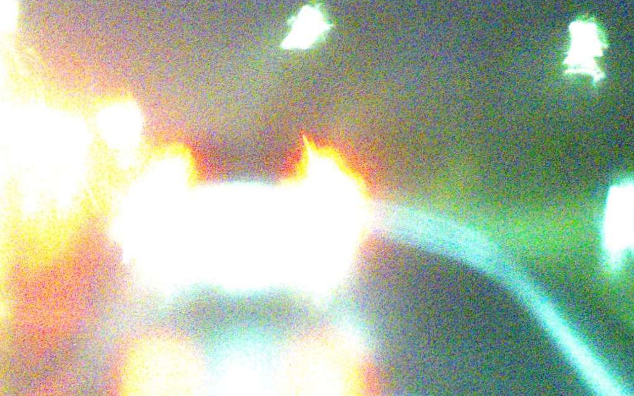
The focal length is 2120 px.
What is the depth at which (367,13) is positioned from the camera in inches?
2364

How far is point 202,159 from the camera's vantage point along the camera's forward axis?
52.2 ft

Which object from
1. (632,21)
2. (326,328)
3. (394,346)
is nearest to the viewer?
(394,346)

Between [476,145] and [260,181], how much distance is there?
33.3 metres

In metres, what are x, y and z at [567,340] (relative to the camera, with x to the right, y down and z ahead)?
(1.77, 1.00, 14.94)

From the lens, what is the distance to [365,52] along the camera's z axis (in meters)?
59.5

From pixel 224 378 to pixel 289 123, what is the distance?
1.95 m

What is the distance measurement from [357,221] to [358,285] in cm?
48

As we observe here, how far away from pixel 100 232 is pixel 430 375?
4.12m

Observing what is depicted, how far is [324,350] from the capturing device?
15.5 meters

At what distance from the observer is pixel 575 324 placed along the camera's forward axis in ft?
54.4

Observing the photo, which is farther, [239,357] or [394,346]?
[239,357]

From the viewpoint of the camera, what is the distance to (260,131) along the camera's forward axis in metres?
15.9

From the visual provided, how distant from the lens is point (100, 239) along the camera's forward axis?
51.3ft

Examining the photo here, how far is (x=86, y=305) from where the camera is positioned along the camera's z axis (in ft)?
50.9

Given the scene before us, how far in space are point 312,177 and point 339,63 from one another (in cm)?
4421

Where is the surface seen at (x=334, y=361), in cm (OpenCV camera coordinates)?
(13, 121, 1574)

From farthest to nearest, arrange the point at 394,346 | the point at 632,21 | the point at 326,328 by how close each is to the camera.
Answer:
1. the point at 632,21
2. the point at 326,328
3. the point at 394,346

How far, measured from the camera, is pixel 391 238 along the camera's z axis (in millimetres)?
15794

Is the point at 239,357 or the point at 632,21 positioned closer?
the point at 239,357

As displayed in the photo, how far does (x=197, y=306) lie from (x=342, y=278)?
1099mm

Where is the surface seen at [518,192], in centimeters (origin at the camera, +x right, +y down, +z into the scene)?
(429, -11, 4508)

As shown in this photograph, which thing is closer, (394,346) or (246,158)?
(394,346)
